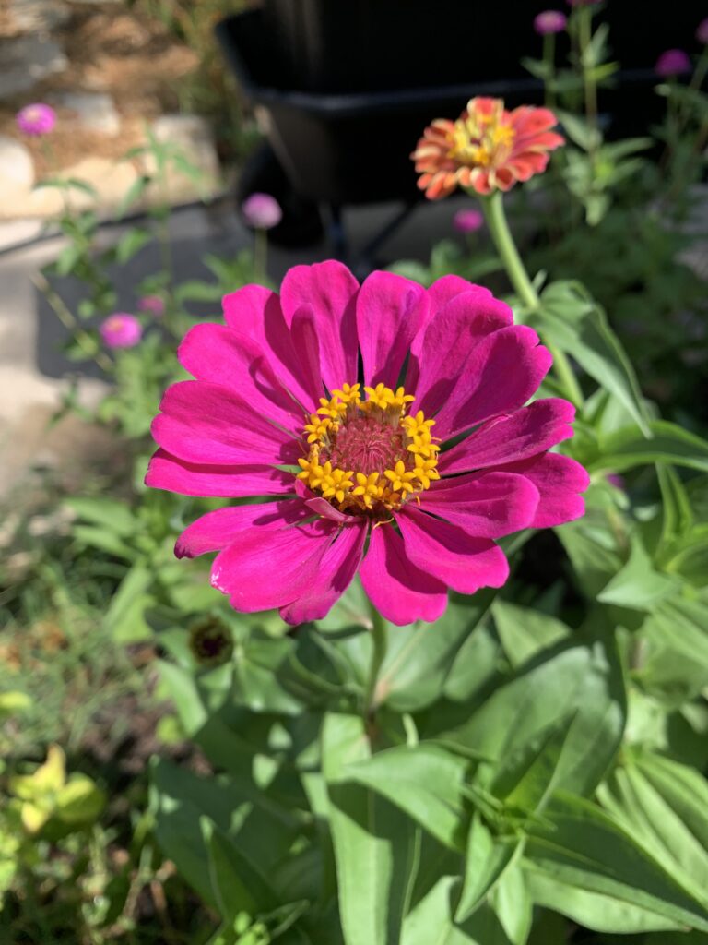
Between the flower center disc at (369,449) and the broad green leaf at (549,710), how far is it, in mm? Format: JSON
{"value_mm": 88}

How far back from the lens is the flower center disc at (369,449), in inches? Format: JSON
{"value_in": 11.0}

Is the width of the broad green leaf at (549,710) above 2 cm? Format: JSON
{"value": true}

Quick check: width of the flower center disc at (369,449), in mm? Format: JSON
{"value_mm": 29}

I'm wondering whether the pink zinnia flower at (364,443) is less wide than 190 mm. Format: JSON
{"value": true}

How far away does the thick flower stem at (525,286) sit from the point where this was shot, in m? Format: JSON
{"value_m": 0.327}

